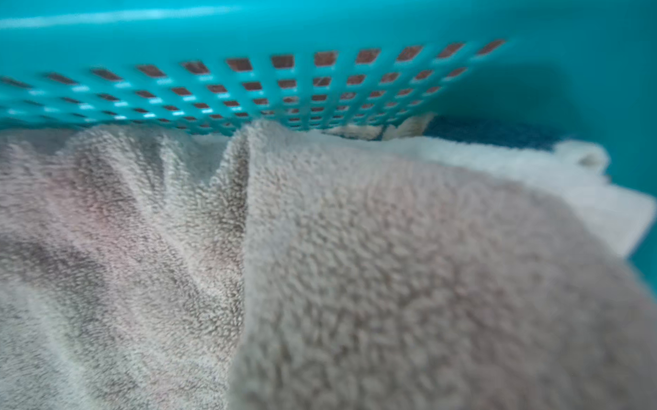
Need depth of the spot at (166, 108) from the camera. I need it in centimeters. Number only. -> 6.8
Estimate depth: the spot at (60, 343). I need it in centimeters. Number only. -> 9.1
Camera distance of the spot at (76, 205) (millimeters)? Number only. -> 76
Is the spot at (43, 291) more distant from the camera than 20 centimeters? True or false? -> false
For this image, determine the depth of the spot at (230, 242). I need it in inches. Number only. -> 3.1
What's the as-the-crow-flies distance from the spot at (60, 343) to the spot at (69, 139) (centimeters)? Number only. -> 7.9
